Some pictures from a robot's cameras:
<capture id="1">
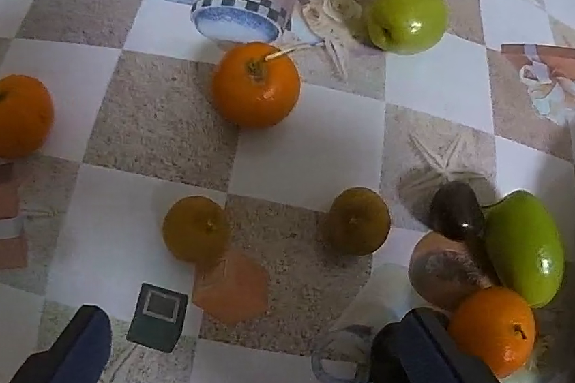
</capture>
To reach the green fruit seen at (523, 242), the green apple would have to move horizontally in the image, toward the right.
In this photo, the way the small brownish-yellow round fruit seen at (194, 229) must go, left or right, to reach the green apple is right.
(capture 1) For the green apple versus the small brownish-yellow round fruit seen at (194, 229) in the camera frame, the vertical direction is up.
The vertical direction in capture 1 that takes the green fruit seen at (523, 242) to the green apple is up.
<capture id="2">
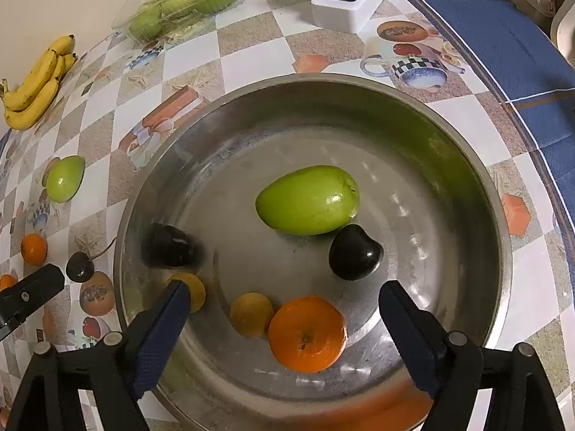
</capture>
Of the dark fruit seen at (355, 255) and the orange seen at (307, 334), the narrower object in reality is the dark fruit.
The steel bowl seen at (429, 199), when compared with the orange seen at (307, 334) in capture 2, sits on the right.
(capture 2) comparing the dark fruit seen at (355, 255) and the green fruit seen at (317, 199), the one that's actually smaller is the dark fruit.
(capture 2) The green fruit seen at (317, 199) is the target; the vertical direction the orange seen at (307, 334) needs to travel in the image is up.
